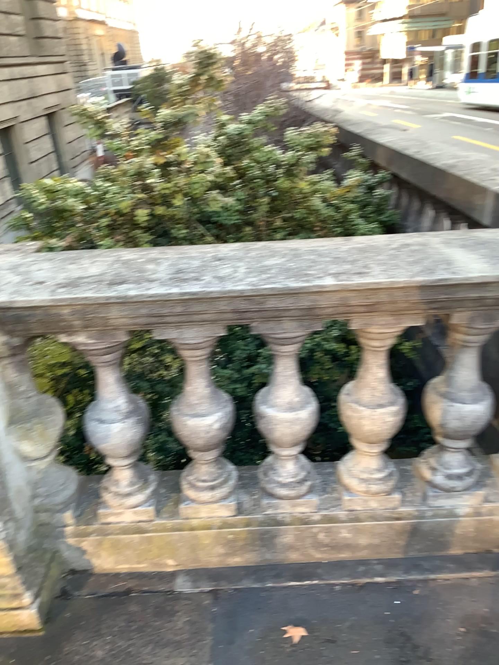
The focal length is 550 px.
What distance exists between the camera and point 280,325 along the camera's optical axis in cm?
152

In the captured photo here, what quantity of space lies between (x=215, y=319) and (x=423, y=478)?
3.00ft

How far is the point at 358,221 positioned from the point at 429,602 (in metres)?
2.05

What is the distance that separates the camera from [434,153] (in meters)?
3.00

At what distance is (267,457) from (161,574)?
20.9 inches

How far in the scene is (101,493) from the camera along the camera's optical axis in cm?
183

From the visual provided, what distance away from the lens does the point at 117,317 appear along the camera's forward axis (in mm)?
1426

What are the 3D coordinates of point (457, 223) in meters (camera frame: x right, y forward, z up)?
(1.14, 2.99, 0.55)

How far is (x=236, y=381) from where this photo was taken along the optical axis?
2.61 meters

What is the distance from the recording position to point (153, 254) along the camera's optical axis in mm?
1477

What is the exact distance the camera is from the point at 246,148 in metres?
2.83

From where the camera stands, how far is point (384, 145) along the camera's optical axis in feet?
11.6

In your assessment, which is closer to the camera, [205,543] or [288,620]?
[288,620]

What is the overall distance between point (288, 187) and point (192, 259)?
1.57m

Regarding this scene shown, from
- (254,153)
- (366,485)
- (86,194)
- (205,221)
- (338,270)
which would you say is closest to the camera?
(338,270)

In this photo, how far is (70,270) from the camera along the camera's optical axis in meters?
1.46

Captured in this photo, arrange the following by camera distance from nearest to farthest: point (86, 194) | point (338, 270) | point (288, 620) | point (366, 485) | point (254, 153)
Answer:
1. point (338, 270)
2. point (288, 620)
3. point (366, 485)
4. point (86, 194)
5. point (254, 153)

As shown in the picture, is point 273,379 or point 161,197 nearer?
point 273,379

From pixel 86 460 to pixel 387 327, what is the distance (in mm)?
1348

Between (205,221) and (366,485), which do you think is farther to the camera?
(205,221)

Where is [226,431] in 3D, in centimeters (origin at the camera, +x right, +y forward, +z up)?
(-7, 174, -34)

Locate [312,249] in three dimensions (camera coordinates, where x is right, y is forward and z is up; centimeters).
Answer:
(17, 149, 21)

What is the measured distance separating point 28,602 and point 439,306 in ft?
4.89
